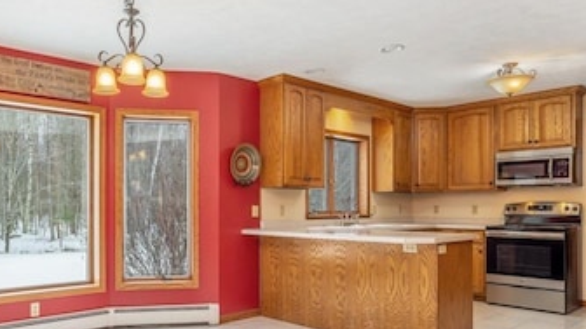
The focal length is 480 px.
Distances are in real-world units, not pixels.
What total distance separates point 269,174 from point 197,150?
0.80 metres

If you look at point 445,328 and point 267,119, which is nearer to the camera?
point 445,328

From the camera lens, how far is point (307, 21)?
370cm

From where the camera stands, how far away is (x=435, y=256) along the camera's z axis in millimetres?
3867

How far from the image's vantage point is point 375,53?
14.8 feet

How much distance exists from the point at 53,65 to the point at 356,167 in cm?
414

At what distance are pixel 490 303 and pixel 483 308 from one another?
30cm

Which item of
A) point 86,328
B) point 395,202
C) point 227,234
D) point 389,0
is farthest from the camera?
point 395,202

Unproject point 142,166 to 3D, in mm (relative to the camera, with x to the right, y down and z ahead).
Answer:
(-1490, 18, 4613)

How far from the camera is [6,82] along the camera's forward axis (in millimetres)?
3777

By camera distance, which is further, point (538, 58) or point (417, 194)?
point (417, 194)

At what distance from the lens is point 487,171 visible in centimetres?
660

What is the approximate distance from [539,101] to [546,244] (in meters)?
1.67

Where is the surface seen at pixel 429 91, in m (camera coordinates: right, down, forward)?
(1.51, -0.80, 6.08)

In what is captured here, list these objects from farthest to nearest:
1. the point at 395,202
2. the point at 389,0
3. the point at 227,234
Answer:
the point at 395,202 → the point at 227,234 → the point at 389,0

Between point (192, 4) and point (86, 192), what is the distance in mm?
2136

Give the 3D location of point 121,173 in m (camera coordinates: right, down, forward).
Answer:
(-1.64, 0.08, 4.44)

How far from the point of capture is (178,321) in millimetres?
4433

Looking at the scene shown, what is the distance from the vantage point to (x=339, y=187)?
649 cm

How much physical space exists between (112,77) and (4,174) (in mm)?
1869

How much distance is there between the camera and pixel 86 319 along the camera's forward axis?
4.07 metres

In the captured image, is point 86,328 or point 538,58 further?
point 538,58

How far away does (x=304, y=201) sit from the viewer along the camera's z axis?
18.4 ft
